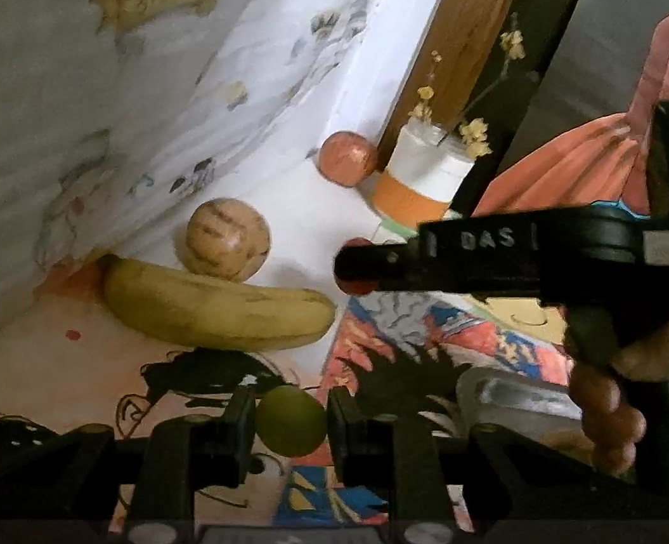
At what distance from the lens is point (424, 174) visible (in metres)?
0.45

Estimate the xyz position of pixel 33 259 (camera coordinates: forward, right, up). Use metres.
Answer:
(0.146, -0.109, 0.005)

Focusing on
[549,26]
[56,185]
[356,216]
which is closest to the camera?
[56,185]

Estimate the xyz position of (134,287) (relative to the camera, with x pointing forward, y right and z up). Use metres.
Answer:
(0.206, -0.093, -0.007)

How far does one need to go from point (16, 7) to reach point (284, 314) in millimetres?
189

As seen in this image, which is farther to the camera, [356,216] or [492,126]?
[492,126]

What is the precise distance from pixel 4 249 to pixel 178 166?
0.12 metres

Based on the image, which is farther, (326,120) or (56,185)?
(326,120)

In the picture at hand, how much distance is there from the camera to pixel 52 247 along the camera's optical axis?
0.510ft

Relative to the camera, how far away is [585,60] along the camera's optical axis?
0.61 metres

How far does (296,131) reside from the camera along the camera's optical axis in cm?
45.7

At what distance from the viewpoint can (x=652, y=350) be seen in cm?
15.5

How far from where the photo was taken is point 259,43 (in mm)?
244

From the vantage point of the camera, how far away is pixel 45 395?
161mm

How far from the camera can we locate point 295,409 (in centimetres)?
13.9

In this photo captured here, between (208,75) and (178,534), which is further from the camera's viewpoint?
(208,75)

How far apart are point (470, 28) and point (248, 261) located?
402mm

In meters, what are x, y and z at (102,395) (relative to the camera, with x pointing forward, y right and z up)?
(0.177, -0.098, -0.053)

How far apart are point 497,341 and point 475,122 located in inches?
7.27

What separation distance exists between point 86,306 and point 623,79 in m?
0.78

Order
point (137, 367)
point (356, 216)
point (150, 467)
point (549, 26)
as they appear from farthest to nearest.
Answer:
point (549, 26), point (356, 216), point (137, 367), point (150, 467)

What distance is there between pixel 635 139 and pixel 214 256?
27.96 inches

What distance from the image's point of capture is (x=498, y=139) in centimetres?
71.4
